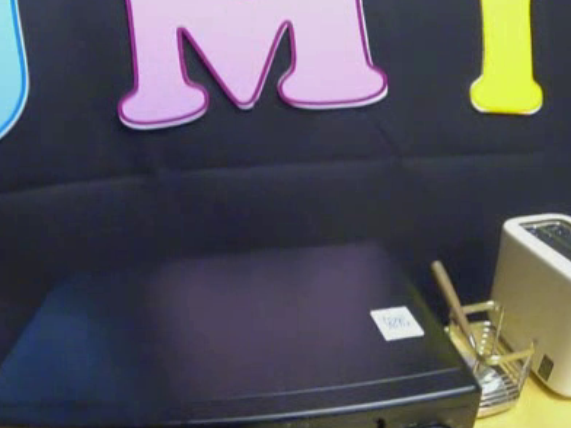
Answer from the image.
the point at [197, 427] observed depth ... 226 millimetres
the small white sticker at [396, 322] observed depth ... 314 millimetres
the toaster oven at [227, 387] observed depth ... 256 millimetres
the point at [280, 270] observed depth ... 414 millimetres
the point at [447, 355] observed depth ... 269 millimetres
